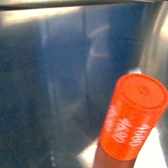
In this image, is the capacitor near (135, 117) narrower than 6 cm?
yep
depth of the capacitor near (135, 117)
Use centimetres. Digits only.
22.4
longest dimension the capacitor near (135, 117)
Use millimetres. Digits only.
93
